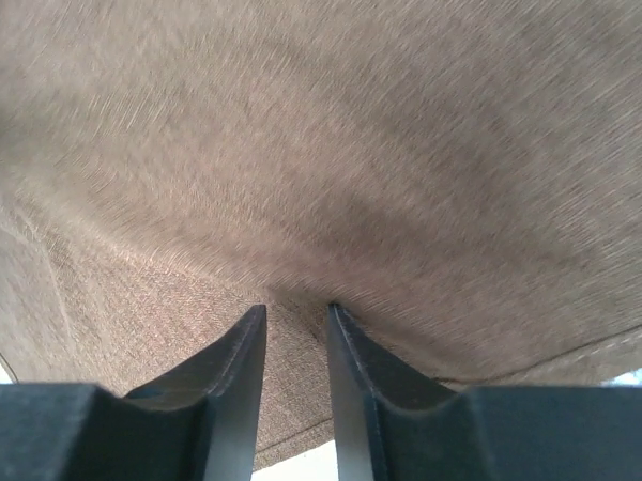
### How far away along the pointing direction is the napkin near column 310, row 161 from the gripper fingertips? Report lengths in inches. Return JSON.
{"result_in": 1.4}

